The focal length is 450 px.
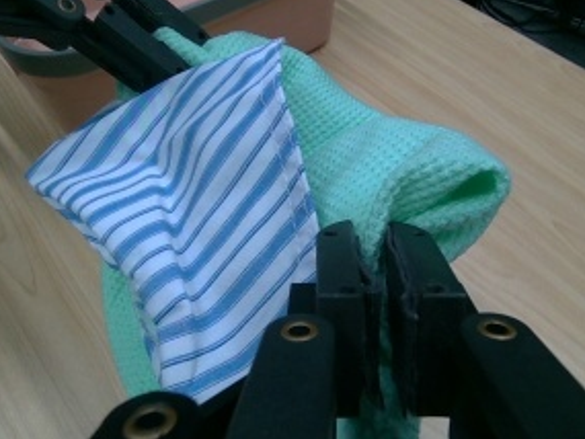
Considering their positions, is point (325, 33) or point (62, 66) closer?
point (62, 66)

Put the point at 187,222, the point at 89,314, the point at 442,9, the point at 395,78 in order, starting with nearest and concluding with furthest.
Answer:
the point at 187,222 → the point at 89,314 → the point at 395,78 → the point at 442,9

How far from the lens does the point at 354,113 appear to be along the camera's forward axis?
15.4 cm

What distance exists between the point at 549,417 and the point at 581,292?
0.903 feet

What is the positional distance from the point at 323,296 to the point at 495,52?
1.423 feet

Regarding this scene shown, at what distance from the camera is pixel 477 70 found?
404mm

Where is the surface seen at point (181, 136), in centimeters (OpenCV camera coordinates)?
(-3.6, -2.7, 15.1)

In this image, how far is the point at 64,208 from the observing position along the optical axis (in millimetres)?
145

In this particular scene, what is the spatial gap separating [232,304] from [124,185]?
6.3 centimetres

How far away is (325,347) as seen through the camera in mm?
65

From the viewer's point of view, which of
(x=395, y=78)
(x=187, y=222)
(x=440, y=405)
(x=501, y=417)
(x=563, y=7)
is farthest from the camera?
(x=563, y=7)

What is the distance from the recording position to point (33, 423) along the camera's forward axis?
23.6cm

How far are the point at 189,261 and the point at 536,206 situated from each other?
275 millimetres

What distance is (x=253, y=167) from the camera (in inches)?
5.01

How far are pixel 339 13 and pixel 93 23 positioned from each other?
0.356 m

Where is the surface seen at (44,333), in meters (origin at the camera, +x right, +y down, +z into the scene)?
(-0.140, 0.065, 0.264)

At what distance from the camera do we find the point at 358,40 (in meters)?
0.429

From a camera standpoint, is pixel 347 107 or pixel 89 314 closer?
pixel 347 107

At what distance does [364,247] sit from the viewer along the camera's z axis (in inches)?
4.03

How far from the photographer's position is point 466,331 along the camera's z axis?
0.066 metres

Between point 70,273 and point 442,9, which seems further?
point 442,9

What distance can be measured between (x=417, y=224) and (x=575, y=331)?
0.697ft

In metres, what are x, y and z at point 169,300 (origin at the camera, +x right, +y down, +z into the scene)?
(-0.033, 0.022, 0.124)
